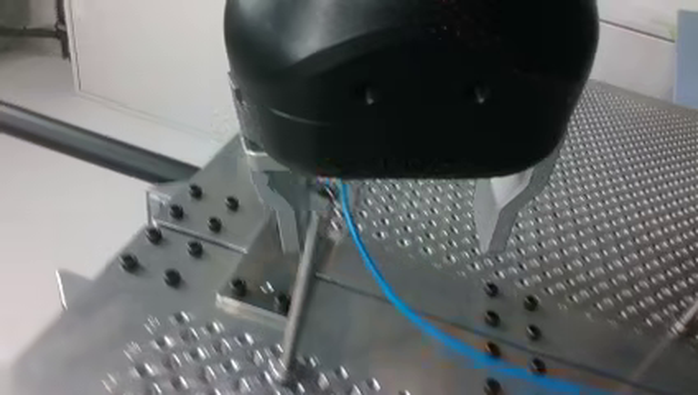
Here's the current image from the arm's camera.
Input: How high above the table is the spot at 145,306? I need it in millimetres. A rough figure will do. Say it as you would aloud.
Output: Zero millimetres
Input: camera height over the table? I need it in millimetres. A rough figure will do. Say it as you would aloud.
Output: Two hundred fifty-one millimetres
